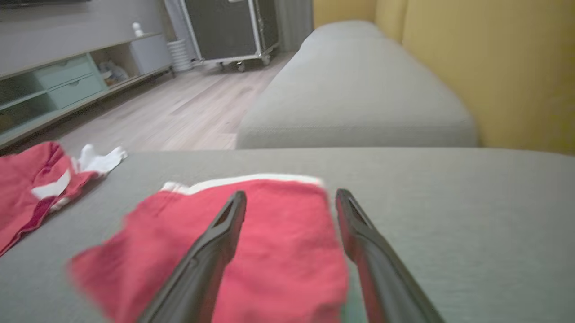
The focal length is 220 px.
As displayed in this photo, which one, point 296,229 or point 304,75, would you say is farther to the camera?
point 304,75

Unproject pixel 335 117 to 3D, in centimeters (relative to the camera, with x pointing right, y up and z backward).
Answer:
(10.7, 14.0, -49.8)

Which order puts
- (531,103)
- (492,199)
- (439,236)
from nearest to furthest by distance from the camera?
(439,236) → (492,199) → (531,103)

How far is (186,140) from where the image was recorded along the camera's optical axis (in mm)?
1306

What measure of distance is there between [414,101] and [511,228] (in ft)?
1.254

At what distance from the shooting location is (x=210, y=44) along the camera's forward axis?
2.320m

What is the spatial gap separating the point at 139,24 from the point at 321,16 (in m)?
1.976

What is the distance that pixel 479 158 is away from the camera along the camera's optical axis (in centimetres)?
28.9

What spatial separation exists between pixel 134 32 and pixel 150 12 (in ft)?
1.331

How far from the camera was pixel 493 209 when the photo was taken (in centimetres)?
21.0

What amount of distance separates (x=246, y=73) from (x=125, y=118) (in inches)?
49.40

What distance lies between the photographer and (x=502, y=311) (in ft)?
0.464

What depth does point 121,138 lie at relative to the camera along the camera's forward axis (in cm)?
145.5

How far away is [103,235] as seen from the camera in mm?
237

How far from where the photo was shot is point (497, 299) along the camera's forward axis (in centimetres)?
14.7

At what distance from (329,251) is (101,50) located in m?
3.002

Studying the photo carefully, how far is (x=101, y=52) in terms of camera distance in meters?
2.098

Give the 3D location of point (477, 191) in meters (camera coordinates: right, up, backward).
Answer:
(0.205, -0.012, -0.233)

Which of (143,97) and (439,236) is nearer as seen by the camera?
(439,236)

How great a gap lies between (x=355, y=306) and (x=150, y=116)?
2010 mm

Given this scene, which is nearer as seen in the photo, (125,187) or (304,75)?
(125,187)

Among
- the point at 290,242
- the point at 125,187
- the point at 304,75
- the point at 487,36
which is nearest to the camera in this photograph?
the point at 290,242

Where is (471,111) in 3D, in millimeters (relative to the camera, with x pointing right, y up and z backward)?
(430, 159, -504)
